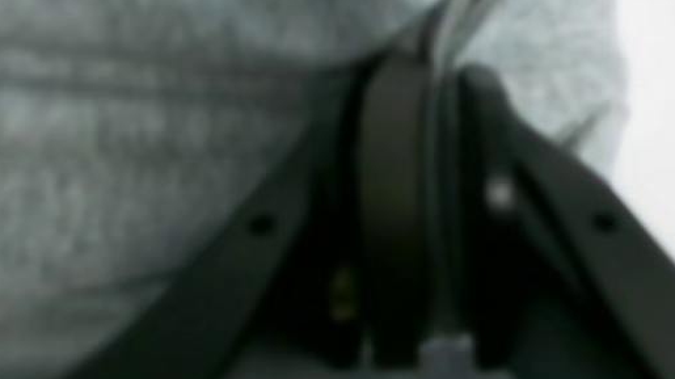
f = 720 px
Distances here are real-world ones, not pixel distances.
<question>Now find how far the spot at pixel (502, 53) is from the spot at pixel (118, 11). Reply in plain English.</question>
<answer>61mm or so.</answer>
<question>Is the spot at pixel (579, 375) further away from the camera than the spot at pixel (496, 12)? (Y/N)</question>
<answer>N</answer>
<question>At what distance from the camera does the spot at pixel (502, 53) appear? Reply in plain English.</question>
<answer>The depth is 119mm.</answer>
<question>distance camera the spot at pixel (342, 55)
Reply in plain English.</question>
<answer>117mm from the camera.</answer>
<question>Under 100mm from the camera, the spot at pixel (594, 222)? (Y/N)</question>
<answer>Y</answer>
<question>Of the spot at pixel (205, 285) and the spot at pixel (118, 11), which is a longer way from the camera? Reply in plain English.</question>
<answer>The spot at pixel (118, 11) lies farther out.</answer>
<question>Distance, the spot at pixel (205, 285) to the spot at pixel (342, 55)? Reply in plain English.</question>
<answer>It comes to 52mm.</answer>
